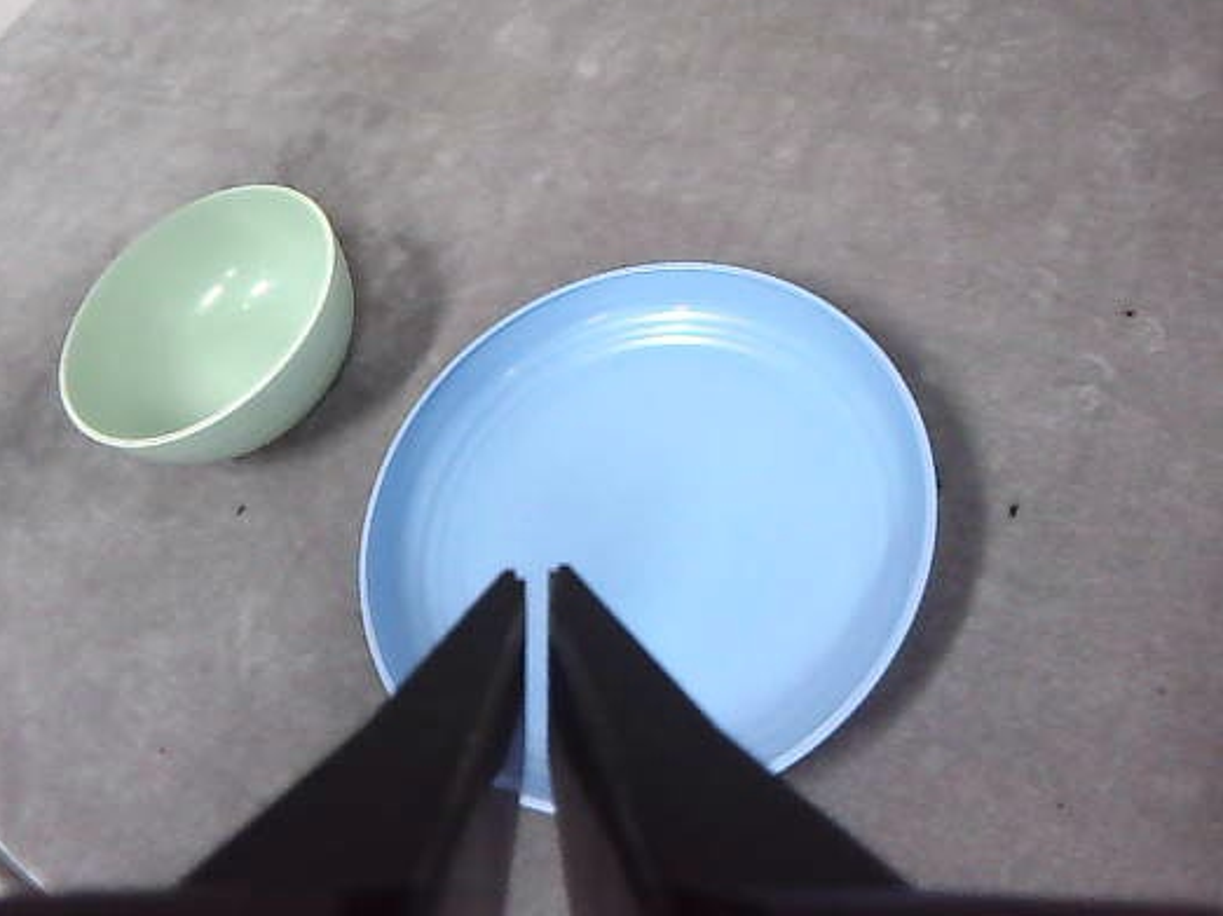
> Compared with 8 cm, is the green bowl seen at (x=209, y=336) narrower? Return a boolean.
False
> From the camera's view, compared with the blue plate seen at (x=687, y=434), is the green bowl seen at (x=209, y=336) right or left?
left
